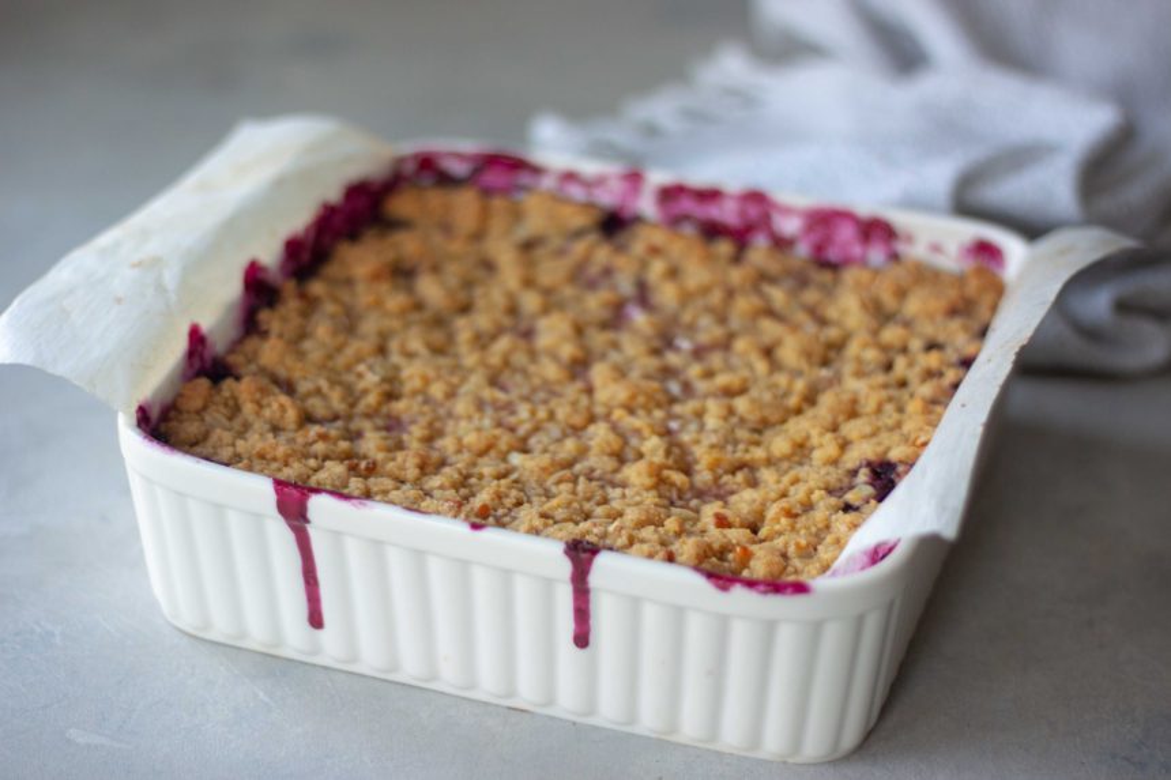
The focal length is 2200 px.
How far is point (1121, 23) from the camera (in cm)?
86.6
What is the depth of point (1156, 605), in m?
0.705
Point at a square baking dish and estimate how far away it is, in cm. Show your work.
Location: (548, 586)
Edges: (153, 565), (956, 517)
Span in pixels = √((956 − 153)² + (565 − 517)²) = 804 px
Actual span ≈ 22.5 cm
Distance from the camera = focal length × actual span ÷ span in pixels = 2200 × 22.5 ÷ 804 = 61.6 cm
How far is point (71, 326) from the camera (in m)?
0.655
